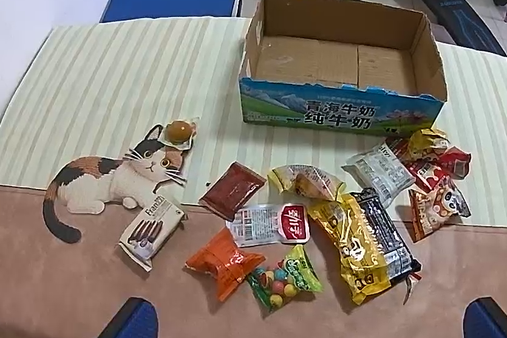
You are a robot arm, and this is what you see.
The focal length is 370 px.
Input: Should a rope on the Fan biscuit box located at (x=150, y=231) be pulled rightwards to centre it in the frame?
Output: yes
Input: From the camera's viewpoint, would 'go left of the brown packet located at (x=232, y=189)' be a good hint for finding the black bar?
Output: no
Input: If the brown packet located at (x=232, y=189) were mistakenly moved to exactly where the black bar is, would it shift to the left or right?
Output: right
